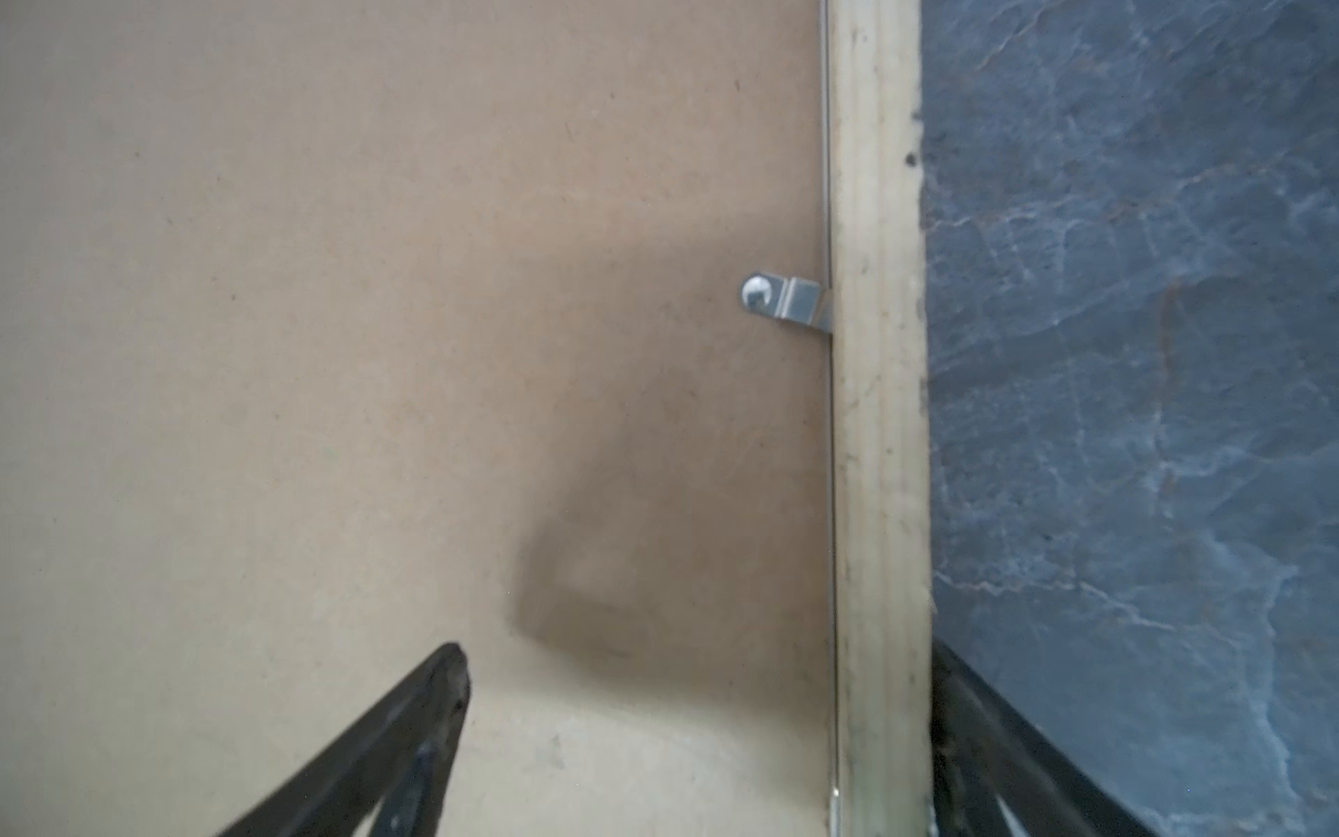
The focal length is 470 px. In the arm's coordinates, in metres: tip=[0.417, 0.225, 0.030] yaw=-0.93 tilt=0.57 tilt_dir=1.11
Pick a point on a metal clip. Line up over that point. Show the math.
Metal clip: at (797, 300)
Going straight down, the gripper lands at: (699, 636)
Error right in the picture ≈ 0.023 m
Error up in the picture ≈ 0.071 m
Picture right, in the arm's axes = (cos(yaw), sin(yaw)) = (cos(-0.93), sin(-0.93)) = (0.598, -0.802)
Picture up, in the arm's axes = (-sin(yaw), cos(yaw)) = (0.802, 0.598)
Move = error right × picture right + error up × picture up = 0.023 × (0.598, -0.802) + 0.071 × (0.802, 0.598) = (0.071, 0.024) m
Goal = tip + move = (0.417, 0.225) + (0.071, 0.024) = (0.488, 0.249) m
Distance to move = √(0.071² + 0.024²) = 0.075 m
Lined up before the move (within 0.02 m)? 0.075 ≥ 0.02, so no
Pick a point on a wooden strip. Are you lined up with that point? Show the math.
Wooden strip: at (895, 757)
Going straight down, the gripper lands at: (699, 636)
Error right in the picture ≈ 0.039 m
Error up in the picture ≈ -0.006 m
Picture right, in the arm's axes = (cos(yaw), sin(yaw)) = (cos(-0.93), sin(-0.93)) = (0.598, -0.802)
Picture up, in the arm's axes = (-sin(yaw), cos(yaw)) = (0.802, 0.598)
Move = error right × picture right + error up × picture up = 0.039 × (0.598, -0.802) + (-0.006) × (0.802, 0.598) = (0.019, -0.035) m
Goal = tip + move = (0.417, 0.225) + (0.019, -0.035) = (0.436, 0.190) m
Distance to move = √(0.019² + (-0.035)²) = 0.040 m
Lined up (within 0.02 m)? 0.040 ≥ 0.02, so no
